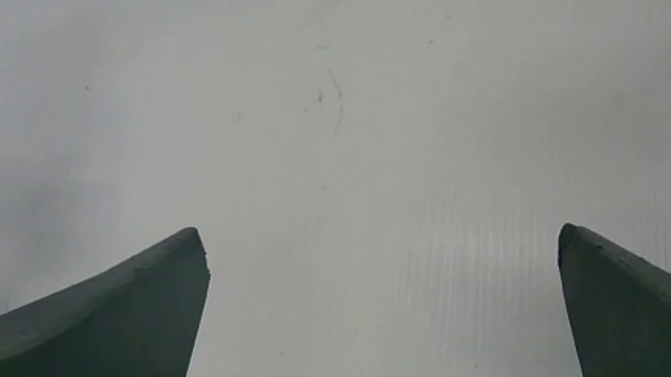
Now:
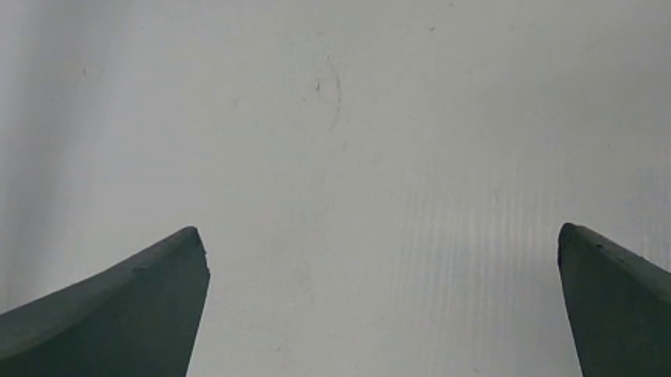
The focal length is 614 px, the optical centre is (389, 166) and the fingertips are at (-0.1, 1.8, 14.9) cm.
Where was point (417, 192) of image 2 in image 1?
[418, 199]
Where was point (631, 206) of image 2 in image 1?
[621, 219]
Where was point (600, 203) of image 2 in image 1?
[592, 215]
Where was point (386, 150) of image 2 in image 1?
[387, 158]
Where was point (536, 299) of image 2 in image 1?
[534, 303]
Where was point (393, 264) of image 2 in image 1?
[394, 267]
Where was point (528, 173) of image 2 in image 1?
[525, 183]
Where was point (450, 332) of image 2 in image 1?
[451, 334]
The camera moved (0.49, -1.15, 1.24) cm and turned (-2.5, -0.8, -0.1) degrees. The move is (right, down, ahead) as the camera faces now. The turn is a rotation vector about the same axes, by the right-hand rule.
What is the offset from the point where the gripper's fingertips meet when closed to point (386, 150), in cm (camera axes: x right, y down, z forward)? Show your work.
Match in image 1: (387, 158)
Lens distortion: small
Without the rotation = (387, 158) rotated by (2.5, 0.8, 0.1) degrees = (396, 131)
Parallax in y = 131 − 150 = -19 px
Pixels from centre = 131 − 166 = -35 px
Depth = (focal length × move down − pixels from centre × move ahead) ÷ parallax = (614 × (-1.15) − (-35) × 1.24) ÷ (-19) = (-706.1 − (-43.4)) ÷ (-19) = -662.7 ÷ (-19) = 34.9 cm
Right of the camera = (x − centre x) × depth ÷ focal length = (386 − 389) × 34.9 ÷ 614 = -0.2 cm
Down from the camera = (y − centre y) × depth ÷ focal length = (150 − 166) × 34.9 ÷ 614 = -0.9 cm
Offset = (right, down, depth) − fingertips = (-0.2, -0.9, 34.9) − (-0.1, 1.8, 14.9) = (-0.1, -2.7, 20.0) cm
Between the fingers? no
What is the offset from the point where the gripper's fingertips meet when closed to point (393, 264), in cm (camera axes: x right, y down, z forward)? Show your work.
Match in image 1: (394, 267)
Lens distortion: small
Without the rotation = (394, 267) rotated by (2.5, 0.8, 0.1) degrees = (402, 240)
Parallax in y = 240 − 264 = -24 px
Pixels from centre = 240 − 166 = 74 px
Depth = (focal length × move down − pixels from centre × move ahead) ÷ parallax = (614 × (-1.15) − 74 × 1.24) ÷ (-24) = (-706.1 − 91.76) ÷ (-24) = -797.86 ÷ (-24) = 33.2 cm
Right of the camera = (x − centre x) × depth ÷ focal length = (393 − 389) × 33.2 ÷ 614 = 0.2 cm
Down from the camera = (y − centre y) × depth ÷ focal length = (264 − 166) × 33.2 ÷ 614 = 5.3 cm
Offset = (right, down, depth) − fingertips = (0.2, 5.3, 33.2) − (-0.1, 1.8, 14.9) = (0.3, 3.5, 18.3) cm
Between the fingers? no
